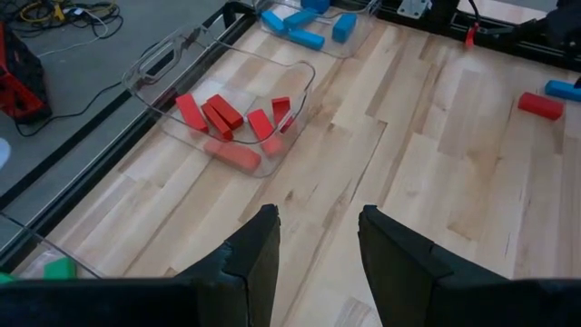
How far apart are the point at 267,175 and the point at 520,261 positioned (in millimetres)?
361

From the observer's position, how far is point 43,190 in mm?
1422

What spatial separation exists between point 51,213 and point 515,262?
638 millimetres

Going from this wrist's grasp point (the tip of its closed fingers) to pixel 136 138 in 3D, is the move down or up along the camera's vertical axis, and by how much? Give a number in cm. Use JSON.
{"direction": "up", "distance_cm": 6.6}

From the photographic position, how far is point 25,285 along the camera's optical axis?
36 mm

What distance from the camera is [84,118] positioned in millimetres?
1655

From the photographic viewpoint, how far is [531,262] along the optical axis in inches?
14.82

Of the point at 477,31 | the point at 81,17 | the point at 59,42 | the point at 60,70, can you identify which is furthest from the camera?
the point at 81,17

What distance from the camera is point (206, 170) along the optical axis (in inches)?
18.22

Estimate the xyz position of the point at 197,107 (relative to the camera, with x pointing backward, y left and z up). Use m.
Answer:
(-0.506, 0.165, 0.101)

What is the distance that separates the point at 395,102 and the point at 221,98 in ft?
1.02

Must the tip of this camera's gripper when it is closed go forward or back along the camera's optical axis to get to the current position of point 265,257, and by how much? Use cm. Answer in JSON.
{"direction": "back", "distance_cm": 3.4}

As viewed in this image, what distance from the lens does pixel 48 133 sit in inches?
63.21

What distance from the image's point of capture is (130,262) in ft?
1.28

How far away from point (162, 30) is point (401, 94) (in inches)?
82.06

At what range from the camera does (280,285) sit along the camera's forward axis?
371 mm

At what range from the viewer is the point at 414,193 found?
432 millimetres

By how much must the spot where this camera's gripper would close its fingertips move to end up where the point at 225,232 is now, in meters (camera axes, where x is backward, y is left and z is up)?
(-0.300, 0.104, -0.072)

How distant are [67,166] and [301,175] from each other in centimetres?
155.9

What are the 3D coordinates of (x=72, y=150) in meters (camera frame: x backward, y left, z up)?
(-1.543, 1.171, 0.085)

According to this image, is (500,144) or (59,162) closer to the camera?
(500,144)

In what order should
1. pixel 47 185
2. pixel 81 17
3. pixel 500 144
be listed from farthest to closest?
pixel 81 17
pixel 47 185
pixel 500 144

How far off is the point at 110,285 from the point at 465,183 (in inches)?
19.34

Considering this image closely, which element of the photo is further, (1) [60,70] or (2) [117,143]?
(1) [60,70]

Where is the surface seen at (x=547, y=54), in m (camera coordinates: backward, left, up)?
(-0.560, -0.490, 0.214)

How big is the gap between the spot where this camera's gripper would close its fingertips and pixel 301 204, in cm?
32.0
